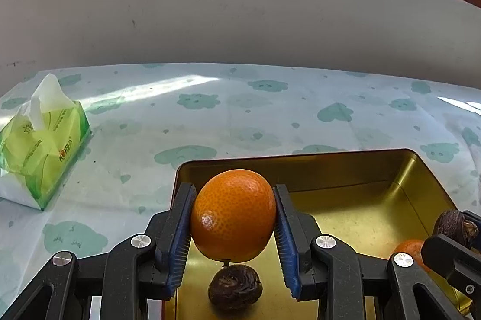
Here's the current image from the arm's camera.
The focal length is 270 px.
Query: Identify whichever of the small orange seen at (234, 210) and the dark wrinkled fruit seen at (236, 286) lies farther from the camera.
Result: dark wrinkled fruit
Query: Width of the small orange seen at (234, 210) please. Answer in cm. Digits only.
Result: 3.3
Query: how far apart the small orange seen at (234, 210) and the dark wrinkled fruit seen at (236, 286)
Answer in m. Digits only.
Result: 0.092
